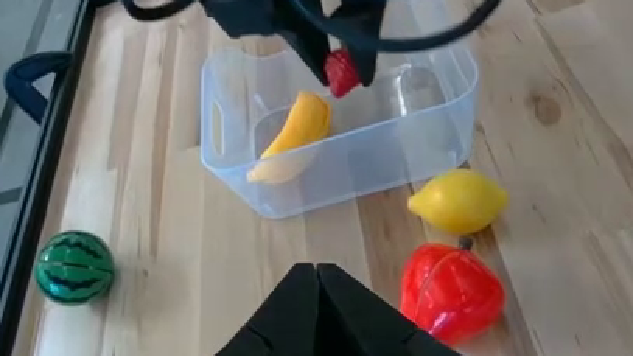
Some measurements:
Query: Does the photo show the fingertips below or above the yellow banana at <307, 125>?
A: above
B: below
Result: B
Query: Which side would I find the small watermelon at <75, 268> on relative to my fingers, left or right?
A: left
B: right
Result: A
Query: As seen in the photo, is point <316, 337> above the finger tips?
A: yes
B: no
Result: B
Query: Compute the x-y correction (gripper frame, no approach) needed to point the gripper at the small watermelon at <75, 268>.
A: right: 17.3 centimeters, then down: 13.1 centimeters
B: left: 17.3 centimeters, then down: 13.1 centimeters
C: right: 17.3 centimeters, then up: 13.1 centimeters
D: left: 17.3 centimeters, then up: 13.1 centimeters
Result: B
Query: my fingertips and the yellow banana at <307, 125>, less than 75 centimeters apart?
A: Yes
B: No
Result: A
